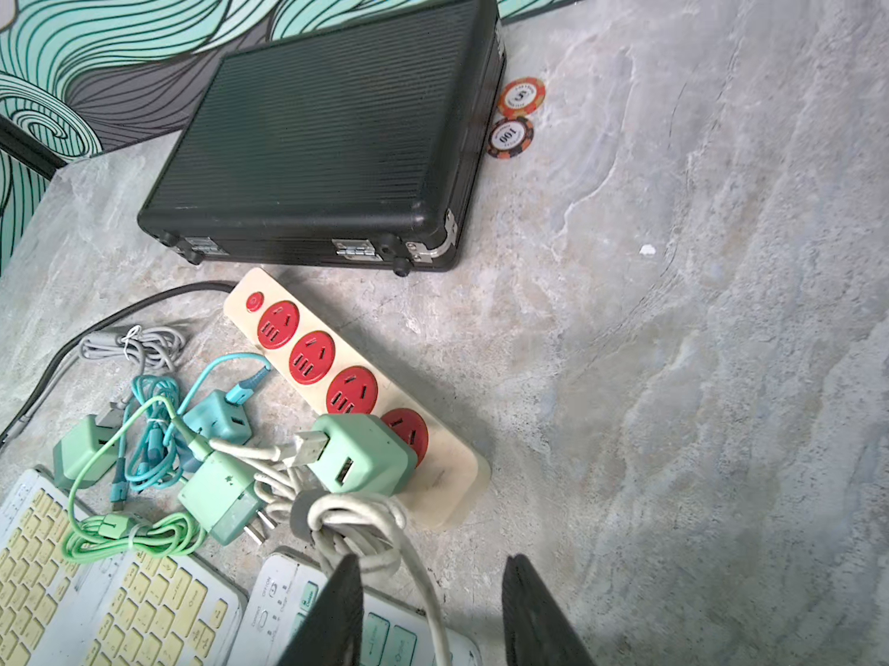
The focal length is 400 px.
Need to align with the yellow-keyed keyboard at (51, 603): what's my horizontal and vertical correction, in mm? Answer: left by 296 / down by 217
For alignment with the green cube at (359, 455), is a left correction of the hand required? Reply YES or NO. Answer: YES.
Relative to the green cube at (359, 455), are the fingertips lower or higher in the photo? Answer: Lower.
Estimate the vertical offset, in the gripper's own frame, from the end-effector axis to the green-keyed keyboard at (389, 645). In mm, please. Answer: down by 146
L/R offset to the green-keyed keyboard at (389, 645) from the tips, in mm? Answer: left by 22
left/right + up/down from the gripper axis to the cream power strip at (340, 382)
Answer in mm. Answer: left by 58 / down by 46
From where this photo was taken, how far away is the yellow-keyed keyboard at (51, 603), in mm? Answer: 312
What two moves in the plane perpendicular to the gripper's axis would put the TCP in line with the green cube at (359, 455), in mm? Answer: left by 32 / down by 33
